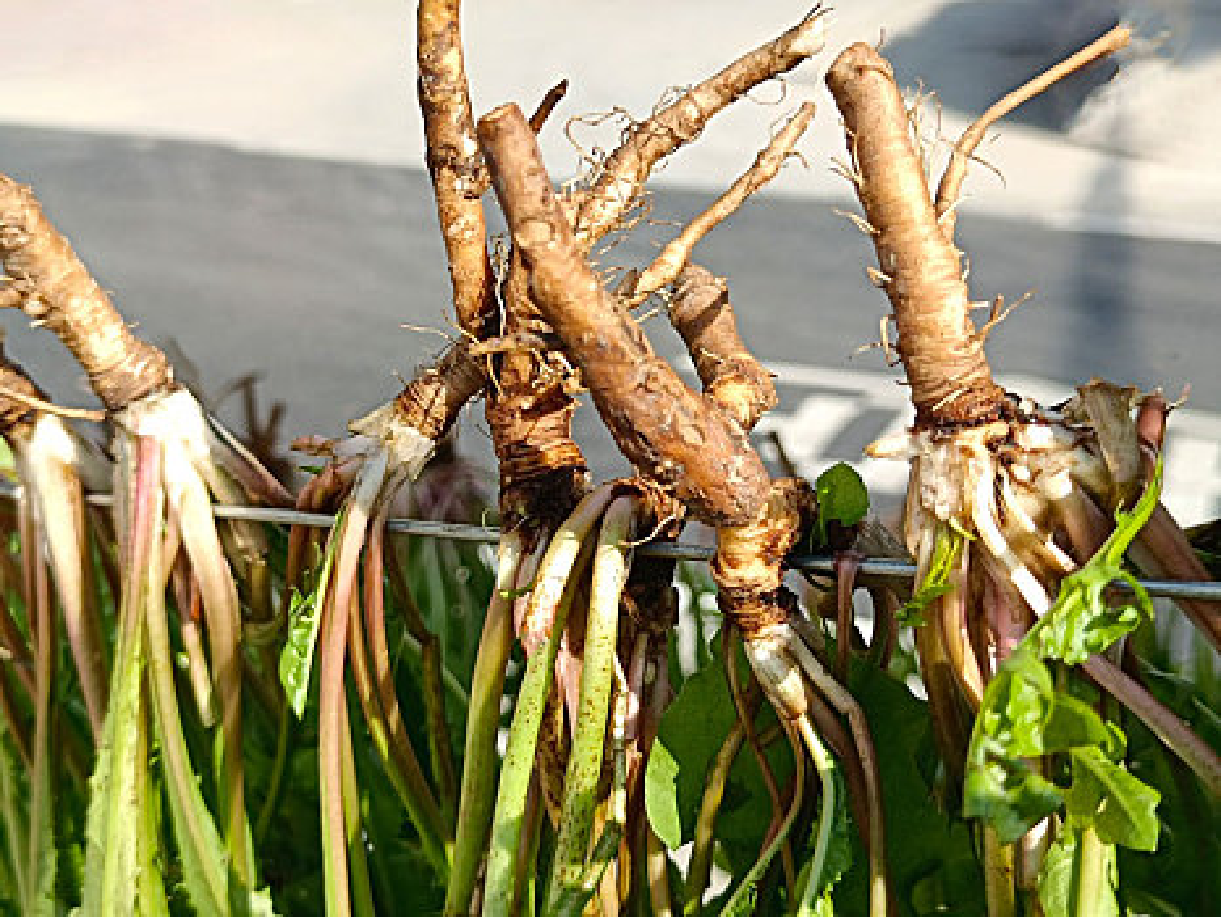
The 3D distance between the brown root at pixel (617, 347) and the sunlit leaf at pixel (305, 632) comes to 10.6cm.
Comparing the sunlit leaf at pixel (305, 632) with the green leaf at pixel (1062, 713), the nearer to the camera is the green leaf.
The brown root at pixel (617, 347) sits 39.3cm from the camera.
